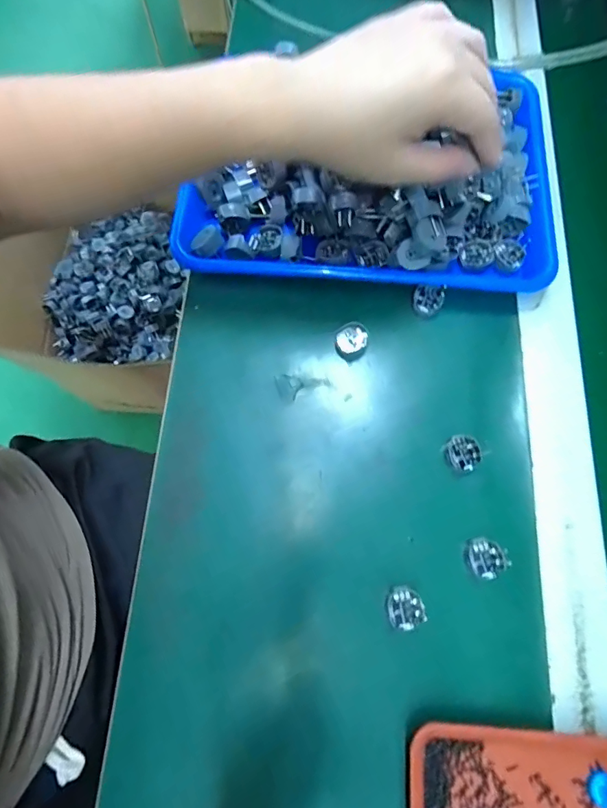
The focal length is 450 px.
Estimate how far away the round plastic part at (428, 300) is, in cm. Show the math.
Endpoints: (411, 301), (445, 301)
Physical size: about 2.9 cm
Size in the image = 445 - 411 = 34 px
Depth = focal length * physical size / size in the image = 450 * 2.9 / 34 = 38.4 cm
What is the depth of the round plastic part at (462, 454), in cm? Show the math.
Endpoints: (442, 452), (482, 452)
Physical size: about 3.1 cm
Size in the image = 482 - 442 = 40 px
Depth = focal length * physical size / size in the image = 450 * 3.1 / 40 = 34.9 cm
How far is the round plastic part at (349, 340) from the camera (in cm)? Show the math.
Endpoints: (335, 338), (368, 338)
Physical size: about 2.9 cm
Size in the image = 368 - 335 = 33 px
Depth = focal length * physical size / size in the image = 450 * 2.9 / 33 = 39.5 cm
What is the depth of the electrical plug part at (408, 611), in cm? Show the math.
Endpoints: (405, 585), (405, 632)
Physical size: about 3.3 cm
Size in the image = 632 - 585 = 47 px
Depth = focal length * physical size / size in the image = 450 * 3.3 / 47 = 31.6 cm
